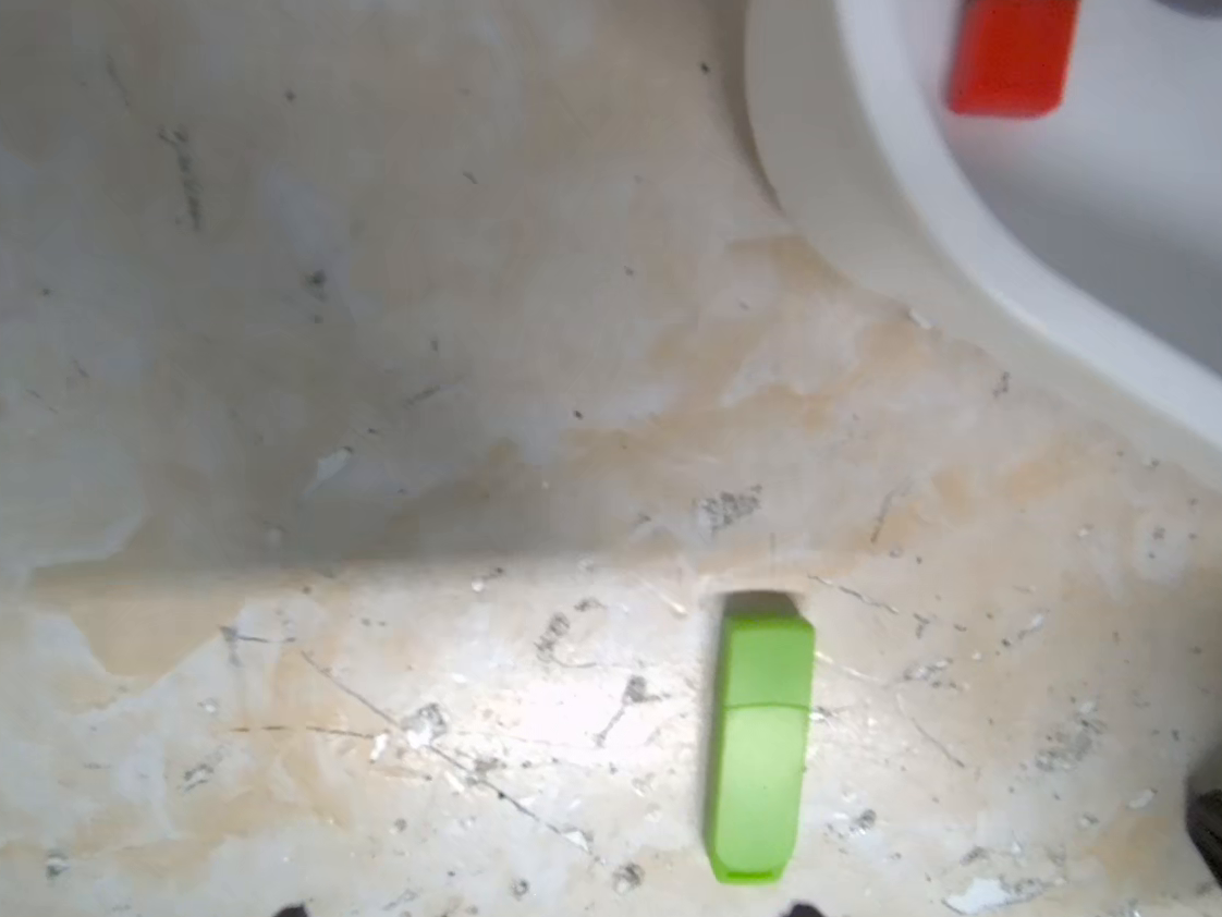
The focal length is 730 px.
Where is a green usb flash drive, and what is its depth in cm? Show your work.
Location: (764, 675)
Endpoints: (747, 882), (771, 609)
Span in the image = √((771 - 747)² + (882 - 609)²) = 274 px
Physical span ≈ 5.8 cm
Distance = focal length · physical span / span in the image = 730 · 5.8 / 274 = 15.5 cm
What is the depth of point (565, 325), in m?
0.140
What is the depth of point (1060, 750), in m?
0.167
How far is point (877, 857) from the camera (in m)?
0.171
